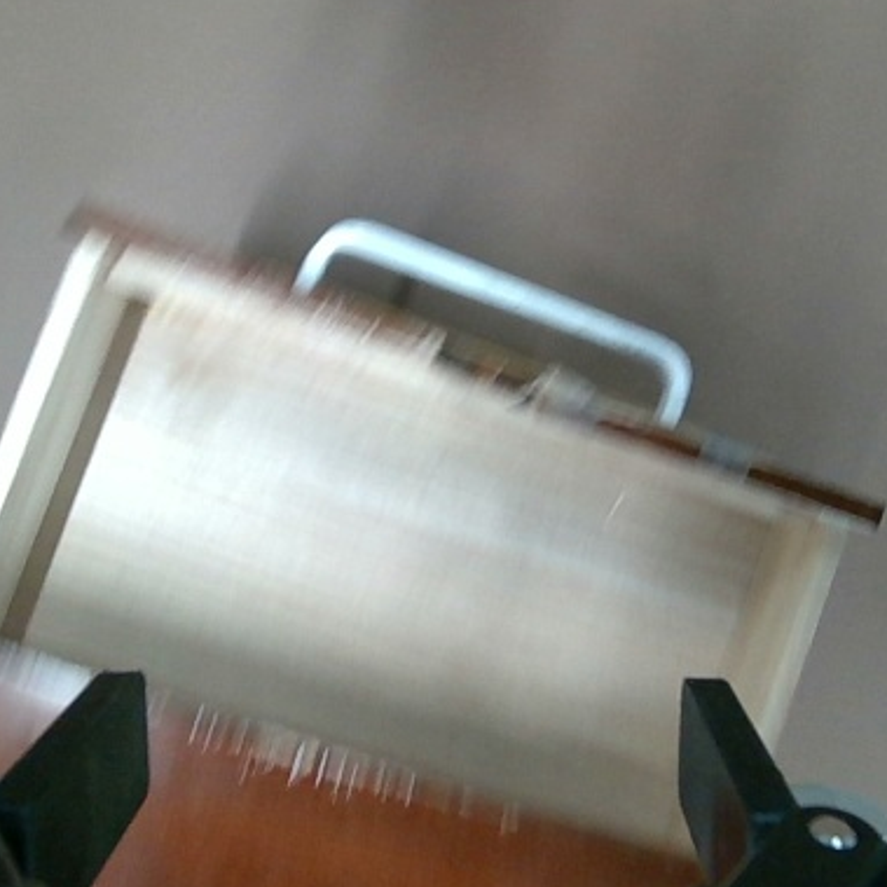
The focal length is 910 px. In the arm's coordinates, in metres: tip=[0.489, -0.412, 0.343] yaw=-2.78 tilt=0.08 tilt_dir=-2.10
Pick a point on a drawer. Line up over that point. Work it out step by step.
Drawer: at (420, 560)
Where the gripper would land: (418, 476)
Offset right in the picture ≈ 0.001 m
Offset up in the picture ≈ -0.035 m
Picture right, in the arm's axes = (cos(yaw), sin(yaw)) = (cos(-2.78), sin(-2.78)) = (-0.935, -0.354)
Picture up, in the arm's axes = (-sin(yaw), cos(yaw)) = (0.354, -0.935)
Move = offset right · picture right + offset up · picture up = 0.001 · (-0.935, -0.354) + (-0.035) · (0.354, -0.935) = (-0.013, 0.032) m
Target = tip + move = (0.489, -0.412) + (-0.013, 0.032) = (0.476, -0.380) m
Length of the move = √((-0.013)² + 0.032²) = 0.035 m
Lined up before the move (within 0.02 m)? 0.035 ≥ 0.02, so no
